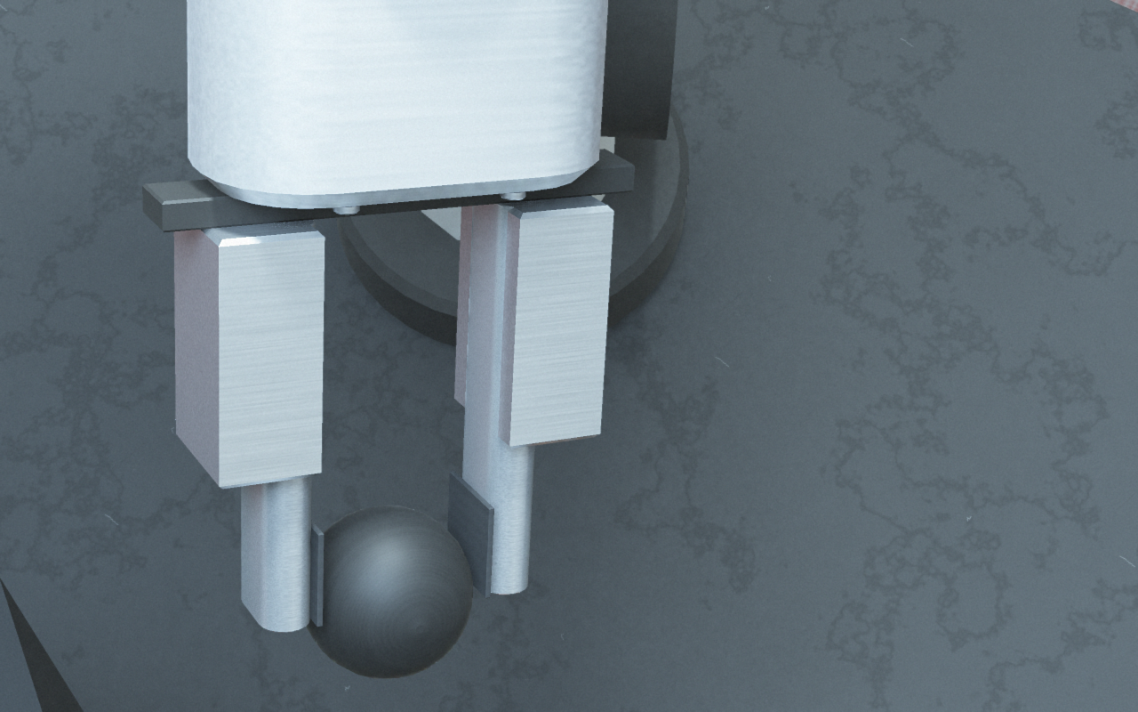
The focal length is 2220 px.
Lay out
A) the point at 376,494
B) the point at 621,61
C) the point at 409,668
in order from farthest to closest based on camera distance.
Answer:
the point at 376,494 > the point at 621,61 > the point at 409,668

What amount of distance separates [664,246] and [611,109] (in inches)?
5.29

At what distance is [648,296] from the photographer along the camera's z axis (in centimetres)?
89.7

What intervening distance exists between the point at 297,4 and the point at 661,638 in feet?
1.58

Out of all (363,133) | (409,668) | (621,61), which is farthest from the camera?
(621,61)

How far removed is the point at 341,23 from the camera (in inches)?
15.41

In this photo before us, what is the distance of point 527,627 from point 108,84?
0.985 ft

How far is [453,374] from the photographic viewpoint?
88.1cm

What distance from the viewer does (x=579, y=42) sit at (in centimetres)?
41.5

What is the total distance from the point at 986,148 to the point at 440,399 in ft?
0.83

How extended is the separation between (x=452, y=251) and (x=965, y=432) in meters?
0.21

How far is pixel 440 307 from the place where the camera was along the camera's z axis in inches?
33.77

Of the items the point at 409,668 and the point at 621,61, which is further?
the point at 621,61

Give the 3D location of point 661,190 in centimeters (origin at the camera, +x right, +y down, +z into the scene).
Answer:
(3.7, -6.6, 87.9)

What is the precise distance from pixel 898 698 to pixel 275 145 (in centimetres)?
49.1

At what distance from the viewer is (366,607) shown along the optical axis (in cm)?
44.4

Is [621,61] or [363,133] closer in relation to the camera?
[363,133]

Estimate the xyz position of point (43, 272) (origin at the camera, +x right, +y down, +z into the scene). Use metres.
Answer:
(-0.213, -0.034, 0.899)

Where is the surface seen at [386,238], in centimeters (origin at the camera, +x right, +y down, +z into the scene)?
(-7.2, -4.6, 86.8)

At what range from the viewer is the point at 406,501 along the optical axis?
0.86 m

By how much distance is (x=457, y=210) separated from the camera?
0.85 m

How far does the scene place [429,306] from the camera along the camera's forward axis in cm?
85.9
